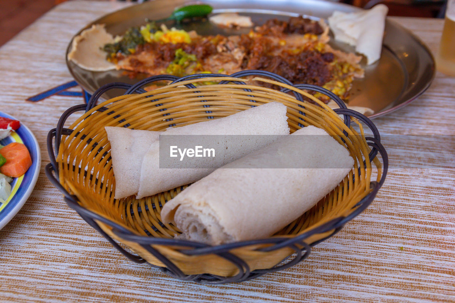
[request] Give me the range from the camera to the green chili pepper located at <190, 12>.
[A] 0.328 metres
[B] 0.675 metres
[reply] [B] 0.675 metres
[request] Which is closer to where the photo was taken from, the rolled injera bread located at <261, 190> or the spot at pixel <437, 102>?
[A] the rolled injera bread located at <261, 190>
[B] the spot at pixel <437, 102>
[reply] [A] the rolled injera bread located at <261, 190>
[request] Tell me the distance between the camera and the spot at pixel <287, 28>.
[A] 0.647 metres
[B] 0.383 metres
[C] 1.846 metres
[D] 1.093 metres
[reply] [A] 0.647 metres
[request] Based on this photo, what's the distance between the rolled injera bread located at <261, 190> and the green chili pepper located at <190, 12>?
[A] 0.456 metres
[B] 0.956 metres
[C] 0.660 metres
[D] 0.315 metres
[reply] [A] 0.456 metres
